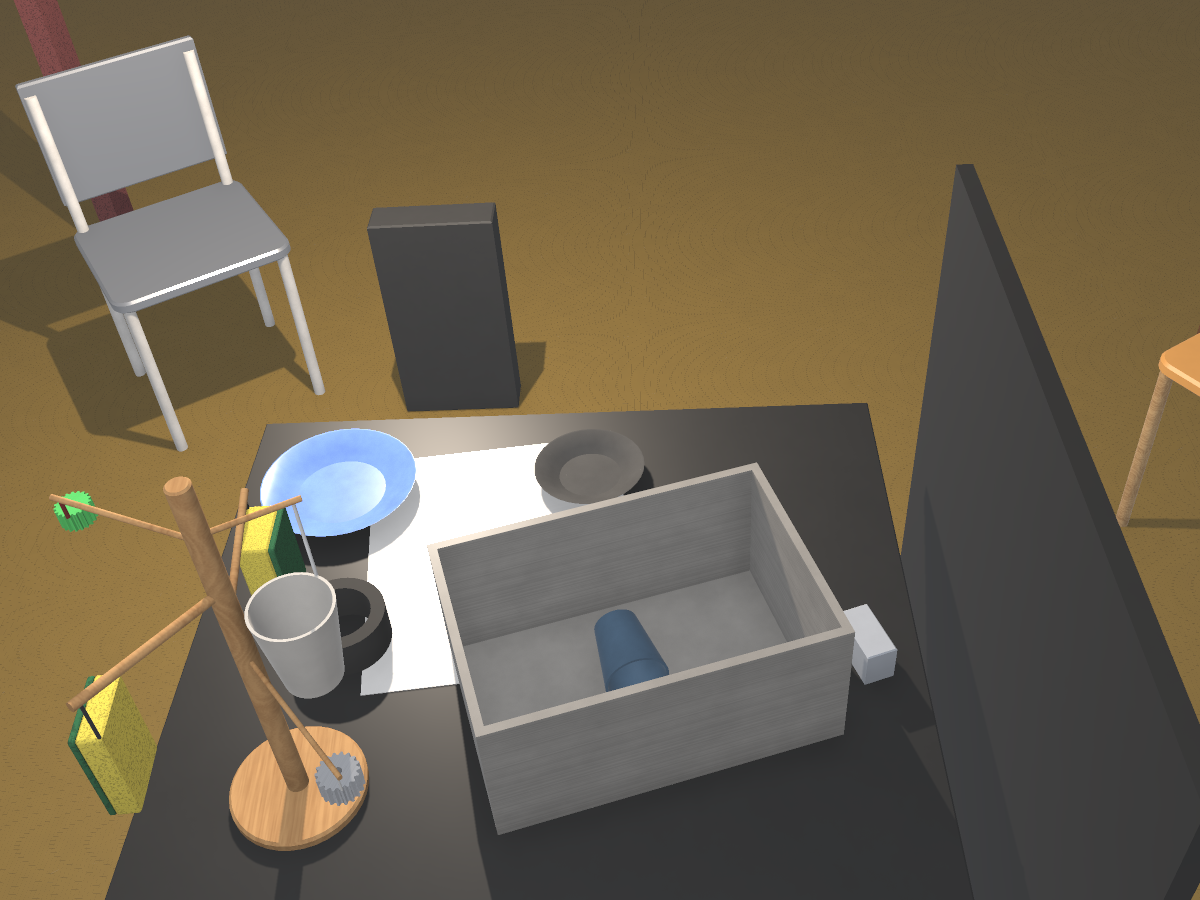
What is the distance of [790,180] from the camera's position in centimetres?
395.1

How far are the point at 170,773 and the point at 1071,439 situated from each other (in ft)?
3.240

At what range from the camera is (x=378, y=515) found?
1.590 m

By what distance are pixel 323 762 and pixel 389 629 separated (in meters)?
0.362

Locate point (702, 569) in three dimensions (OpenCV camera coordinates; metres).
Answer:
(0.122, 0.142, 1.470)

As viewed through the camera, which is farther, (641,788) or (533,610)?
(533,610)

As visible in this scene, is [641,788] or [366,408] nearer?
[641,788]

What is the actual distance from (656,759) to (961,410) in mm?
582

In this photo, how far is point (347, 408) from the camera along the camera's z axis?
3.239 m

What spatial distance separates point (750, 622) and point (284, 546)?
549 mm

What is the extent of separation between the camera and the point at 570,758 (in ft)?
3.957

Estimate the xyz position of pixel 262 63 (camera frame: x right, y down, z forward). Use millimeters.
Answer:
(-1335, -1529, 4882)

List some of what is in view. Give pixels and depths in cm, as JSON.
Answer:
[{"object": "sponge", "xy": [116, 748], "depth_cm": 106.2}, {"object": "plate", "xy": [341, 480], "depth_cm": 166.4}]

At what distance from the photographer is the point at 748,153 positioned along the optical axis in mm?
4098

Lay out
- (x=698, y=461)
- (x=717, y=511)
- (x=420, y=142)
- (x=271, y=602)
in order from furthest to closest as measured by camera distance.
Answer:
(x=420, y=142) → (x=698, y=461) → (x=717, y=511) → (x=271, y=602)

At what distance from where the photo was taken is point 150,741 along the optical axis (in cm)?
114.1

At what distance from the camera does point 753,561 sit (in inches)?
57.87

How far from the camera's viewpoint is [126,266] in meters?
2.966
